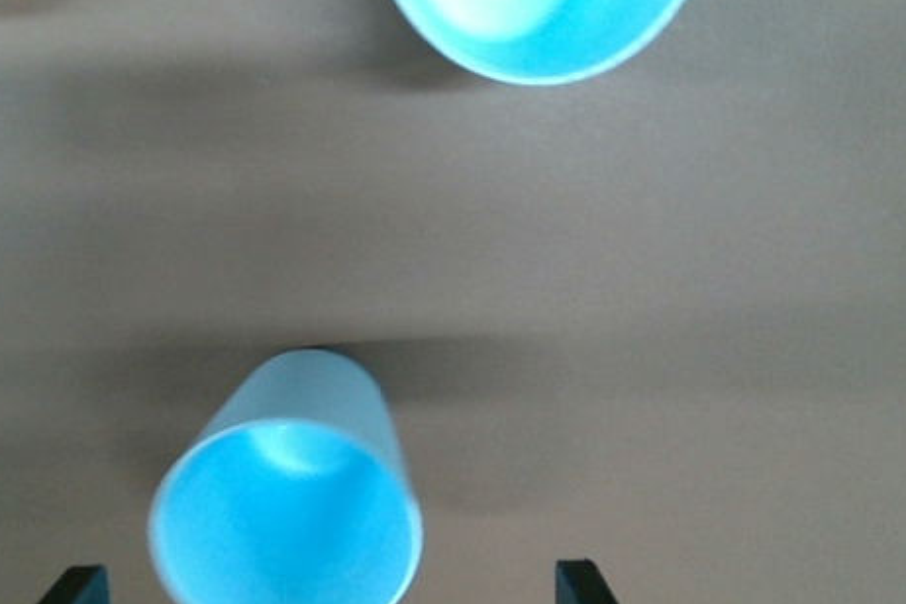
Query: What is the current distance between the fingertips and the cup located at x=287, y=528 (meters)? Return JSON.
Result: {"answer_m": 0.118}
